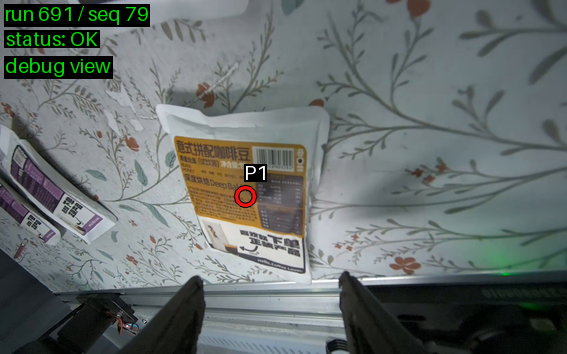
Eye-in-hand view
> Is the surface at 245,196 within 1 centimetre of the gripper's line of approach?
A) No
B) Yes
A)
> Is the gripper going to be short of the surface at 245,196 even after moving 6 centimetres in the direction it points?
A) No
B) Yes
A)
